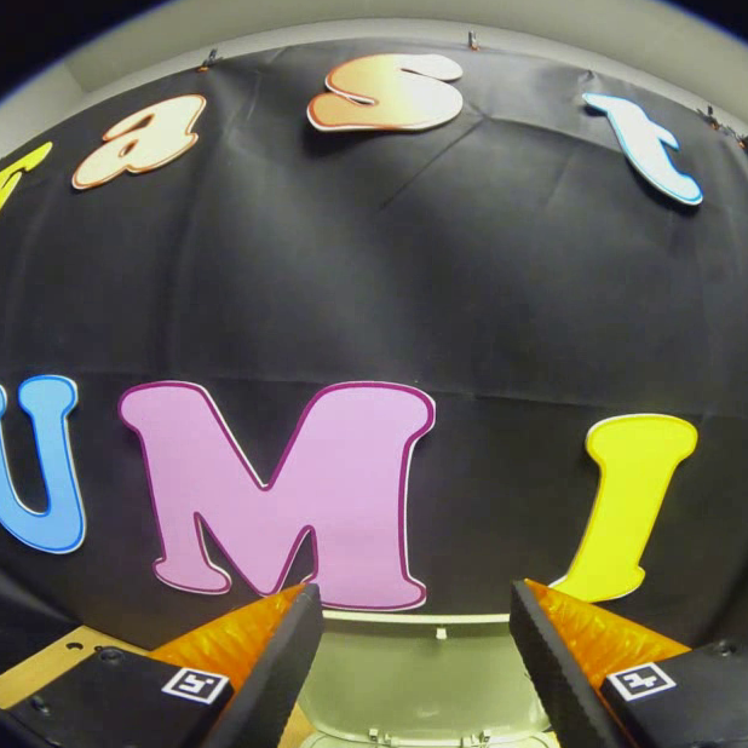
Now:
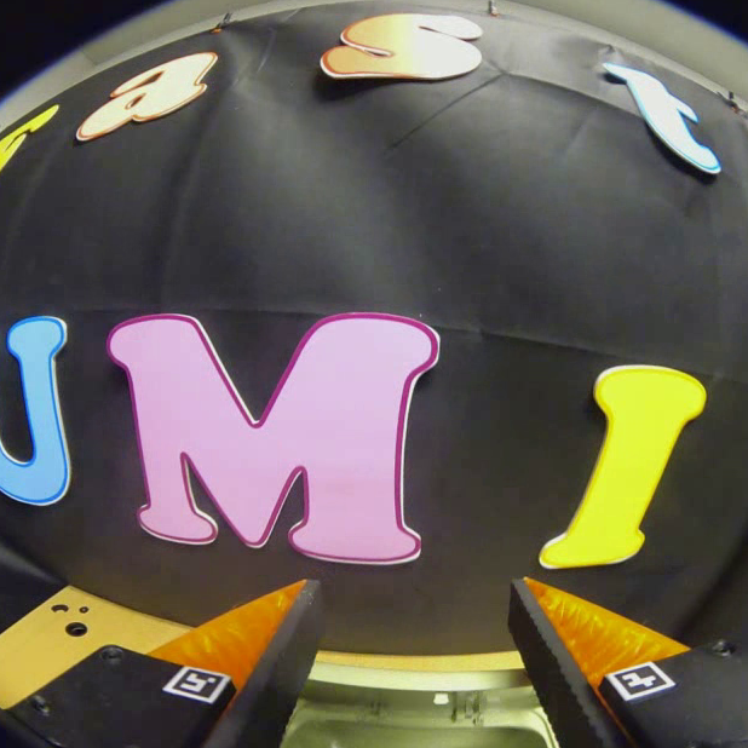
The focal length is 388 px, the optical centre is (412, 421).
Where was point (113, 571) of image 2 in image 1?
[128, 612]
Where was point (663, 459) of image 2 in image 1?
[658, 500]
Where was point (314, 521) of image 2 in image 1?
[323, 573]
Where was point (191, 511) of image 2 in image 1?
[206, 564]
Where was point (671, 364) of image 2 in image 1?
[661, 410]
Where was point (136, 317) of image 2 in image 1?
[145, 383]
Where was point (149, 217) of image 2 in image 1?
[150, 281]
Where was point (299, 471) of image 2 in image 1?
[307, 529]
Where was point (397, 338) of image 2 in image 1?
[395, 406]
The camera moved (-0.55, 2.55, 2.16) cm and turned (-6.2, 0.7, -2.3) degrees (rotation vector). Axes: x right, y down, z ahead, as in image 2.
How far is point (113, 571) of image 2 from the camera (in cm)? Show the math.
Same point in image 1: (128, 612)
Lens distortion: too large to triangulate
Depth by eye ≈ 44.6 cm
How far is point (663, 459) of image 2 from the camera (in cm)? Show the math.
Same point in image 1: (658, 500)
Lens distortion: too large to triangulate
Depth by eye ≈ 38.9 cm
